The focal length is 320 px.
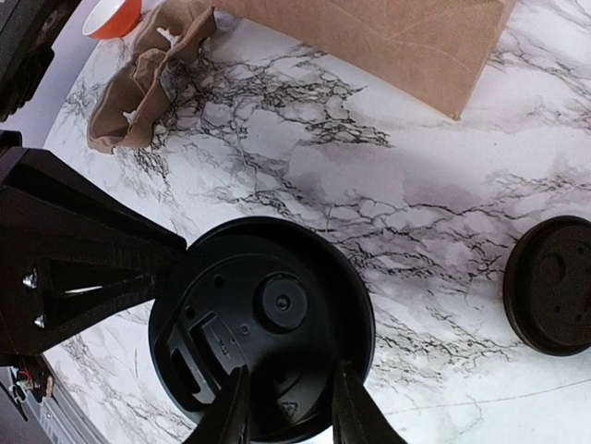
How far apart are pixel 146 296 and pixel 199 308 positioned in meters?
0.027

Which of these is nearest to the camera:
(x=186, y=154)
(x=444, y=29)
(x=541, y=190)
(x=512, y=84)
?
(x=444, y=29)

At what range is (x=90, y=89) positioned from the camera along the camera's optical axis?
41.5cm

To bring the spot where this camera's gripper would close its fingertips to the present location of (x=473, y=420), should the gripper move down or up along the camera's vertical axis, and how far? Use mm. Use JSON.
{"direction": "down", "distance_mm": 80}

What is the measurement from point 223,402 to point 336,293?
49 mm

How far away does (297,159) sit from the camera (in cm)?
24.5

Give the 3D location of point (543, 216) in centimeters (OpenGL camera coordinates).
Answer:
(17.3, 0.2, -16.8)

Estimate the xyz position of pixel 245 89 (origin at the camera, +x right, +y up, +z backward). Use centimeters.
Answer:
(-4.0, 12.2, -28.3)

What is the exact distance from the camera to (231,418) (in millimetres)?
66

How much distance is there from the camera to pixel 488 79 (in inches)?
7.89

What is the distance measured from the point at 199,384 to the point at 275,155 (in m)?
0.187

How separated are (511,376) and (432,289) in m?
0.083

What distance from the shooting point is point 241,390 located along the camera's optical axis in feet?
0.261

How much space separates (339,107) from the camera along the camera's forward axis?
242 mm

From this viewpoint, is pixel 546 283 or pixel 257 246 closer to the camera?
pixel 257 246

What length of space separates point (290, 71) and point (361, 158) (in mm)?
111

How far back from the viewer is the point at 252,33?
30.0cm

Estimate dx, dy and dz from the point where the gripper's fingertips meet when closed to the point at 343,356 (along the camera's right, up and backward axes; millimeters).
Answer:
(17, 8, 0)

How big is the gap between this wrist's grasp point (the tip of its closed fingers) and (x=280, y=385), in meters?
0.004

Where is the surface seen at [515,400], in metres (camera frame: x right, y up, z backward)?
(0.149, -0.119, -0.148)

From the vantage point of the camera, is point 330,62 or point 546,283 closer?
point 546,283

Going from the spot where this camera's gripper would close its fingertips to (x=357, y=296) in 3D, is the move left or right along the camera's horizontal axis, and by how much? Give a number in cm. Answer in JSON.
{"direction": "right", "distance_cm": 2.2}

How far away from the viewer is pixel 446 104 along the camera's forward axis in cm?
19.6

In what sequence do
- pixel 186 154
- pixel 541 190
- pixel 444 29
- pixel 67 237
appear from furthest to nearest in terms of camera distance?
pixel 186 154 → pixel 541 190 → pixel 444 29 → pixel 67 237

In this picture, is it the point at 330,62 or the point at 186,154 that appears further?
the point at 186,154

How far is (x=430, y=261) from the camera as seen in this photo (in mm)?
193

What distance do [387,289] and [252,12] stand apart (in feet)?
0.835
